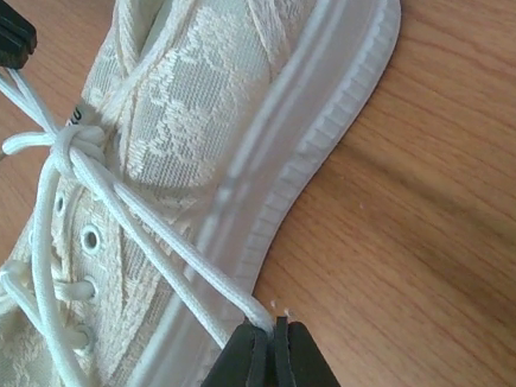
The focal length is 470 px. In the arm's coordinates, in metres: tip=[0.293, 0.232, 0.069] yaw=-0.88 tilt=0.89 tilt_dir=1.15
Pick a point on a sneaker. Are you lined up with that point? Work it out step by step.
Sneaker: pixel (244, 52)
Where the gripper would land if lowered straight down: (364, 344)
Offset right in the picture ≈ -0.009 m
Offset up in the picture ≈ 0.075 m
Picture right, in the arm's axes = (cos(yaw), sin(yaw)) = (cos(-0.88), sin(-0.88)) = (0.637, -0.771)
Picture up, in the arm's axes = (-sin(yaw), cos(yaw)) = (0.771, 0.637)
Move = offset right · picture right + offset up · picture up = -0.009 · (0.637, -0.771) + 0.075 · (0.771, 0.637) = (0.052, 0.055) m
Target = tip + move = (0.293, 0.232) + (0.052, 0.055) = (0.345, 0.287) m
Distance to move = √(0.052² + 0.055²) = 0.076 m
Lined up (within 0.02 m)? 0.076 ≥ 0.02, so no
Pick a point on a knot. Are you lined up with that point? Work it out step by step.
Knot: pixel (83, 138)
Where the gripper would land if lowered straight down: (364, 344)
Offset right in the picture ≈ -0.056 m
Offset up in the picture ≈ 0.055 m
Picture right, in the arm's axes = (cos(yaw), sin(yaw)) = (cos(-0.88), sin(-0.88)) = (0.637, -0.771)
Picture up, in the arm's axes = (-sin(yaw), cos(yaw)) = (0.771, 0.637)
Move = offset right · picture right + offset up · picture up = -0.056 · (0.637, -0.771) + 0.055 · (0.771, 0.637) = (0.007, 0.078) m
Target = tip + move = (0.293, 0.232) + (0.007, 0.078) = (0.300, 0.310) m
Distance to move = √(0.007² + 0.078²) = 0.078 m
Lined up (within 0.02 m)? 0.078 ≥ 0.02, so no
